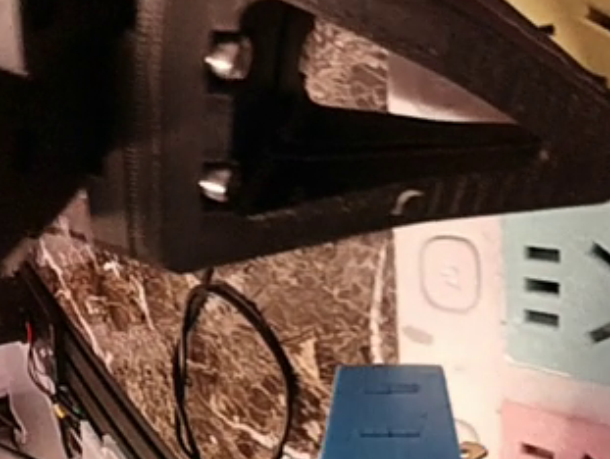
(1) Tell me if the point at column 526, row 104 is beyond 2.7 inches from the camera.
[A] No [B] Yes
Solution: B
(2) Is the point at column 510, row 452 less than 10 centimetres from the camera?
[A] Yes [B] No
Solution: B
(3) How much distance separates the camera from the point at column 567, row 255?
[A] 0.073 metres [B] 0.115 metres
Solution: B
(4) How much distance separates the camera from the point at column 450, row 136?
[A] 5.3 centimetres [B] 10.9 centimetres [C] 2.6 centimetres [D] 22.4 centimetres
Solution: B
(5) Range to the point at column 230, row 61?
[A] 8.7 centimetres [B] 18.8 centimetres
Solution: A
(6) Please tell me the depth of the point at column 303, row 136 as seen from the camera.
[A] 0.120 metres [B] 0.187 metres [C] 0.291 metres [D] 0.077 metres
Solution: A
